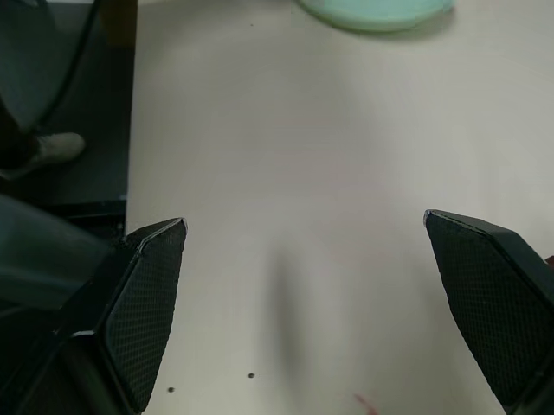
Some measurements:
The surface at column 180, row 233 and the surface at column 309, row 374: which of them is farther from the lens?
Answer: surface at column 309, row 374
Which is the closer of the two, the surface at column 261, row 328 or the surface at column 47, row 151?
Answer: surface at column 261, row 328
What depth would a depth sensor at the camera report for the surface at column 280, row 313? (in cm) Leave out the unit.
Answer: 17.8
